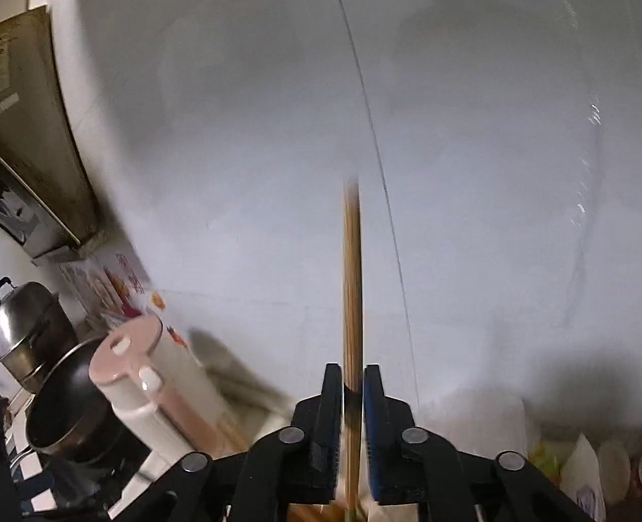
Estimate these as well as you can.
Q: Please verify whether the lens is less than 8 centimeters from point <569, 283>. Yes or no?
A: no
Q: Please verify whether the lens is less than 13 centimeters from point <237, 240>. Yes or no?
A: no
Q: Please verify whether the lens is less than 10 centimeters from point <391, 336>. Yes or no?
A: no
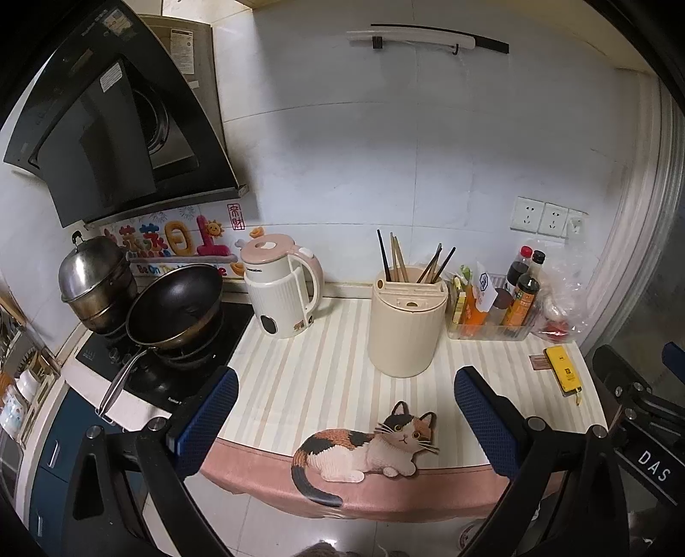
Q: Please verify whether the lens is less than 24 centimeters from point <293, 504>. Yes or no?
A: no
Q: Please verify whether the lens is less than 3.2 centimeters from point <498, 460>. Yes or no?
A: no
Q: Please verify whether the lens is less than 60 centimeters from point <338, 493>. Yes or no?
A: yes
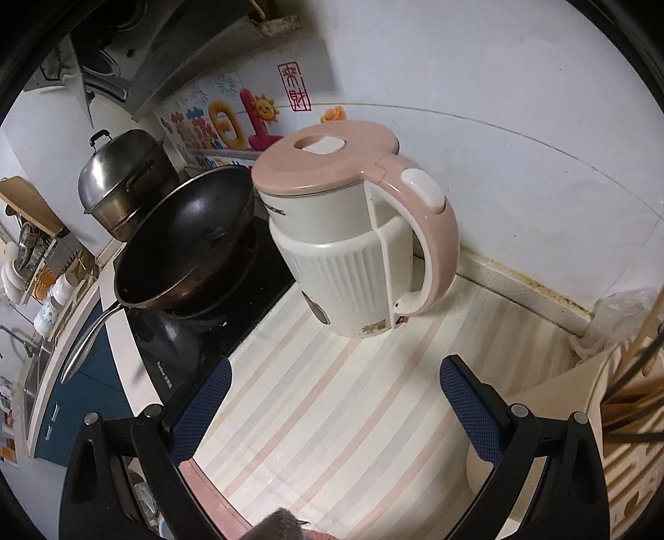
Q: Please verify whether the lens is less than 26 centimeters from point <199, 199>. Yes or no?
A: no
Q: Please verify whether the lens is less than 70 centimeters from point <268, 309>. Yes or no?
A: yes
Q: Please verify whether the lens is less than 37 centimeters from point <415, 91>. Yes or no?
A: yes
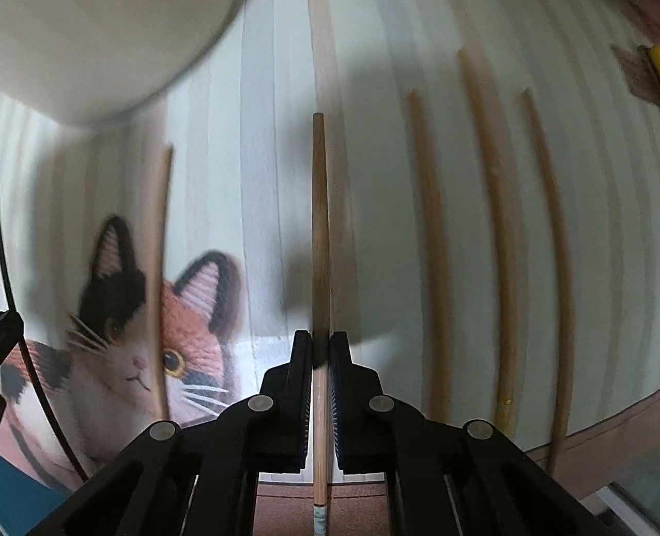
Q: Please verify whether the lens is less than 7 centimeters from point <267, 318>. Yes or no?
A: no
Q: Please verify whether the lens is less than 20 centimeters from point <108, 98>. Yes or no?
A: yes
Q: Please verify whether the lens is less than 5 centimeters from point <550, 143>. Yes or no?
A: no
